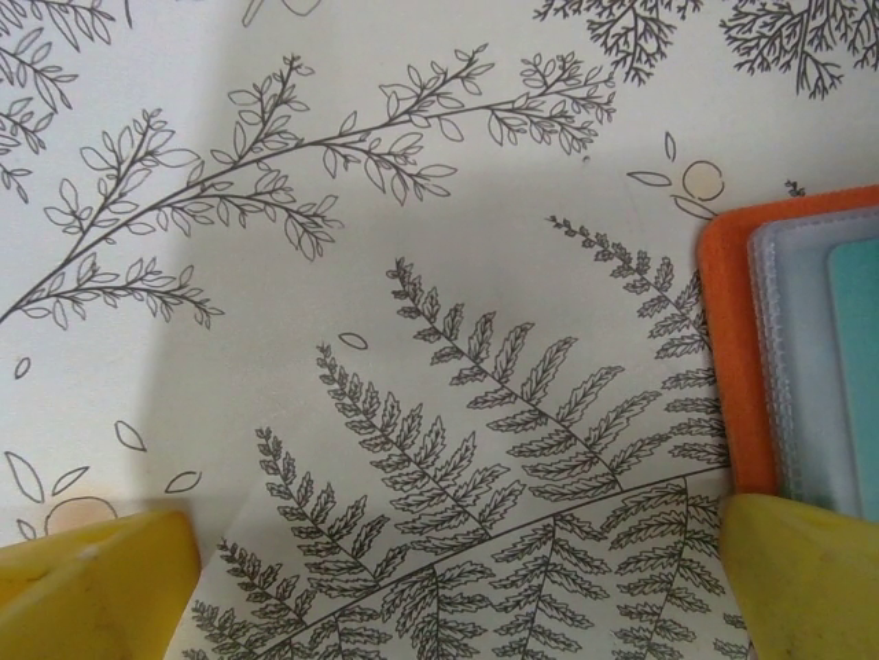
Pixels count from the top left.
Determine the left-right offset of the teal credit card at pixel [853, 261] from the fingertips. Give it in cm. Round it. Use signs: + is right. 6
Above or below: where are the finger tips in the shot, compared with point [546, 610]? above
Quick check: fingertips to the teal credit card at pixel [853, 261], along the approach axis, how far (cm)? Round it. 1
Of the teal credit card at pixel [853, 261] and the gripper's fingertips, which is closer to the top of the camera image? the teal credit card at pixel [853, 261]
